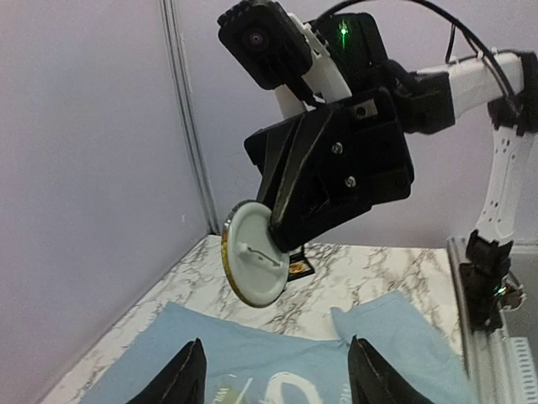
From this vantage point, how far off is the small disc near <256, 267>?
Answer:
approximately 106 mm
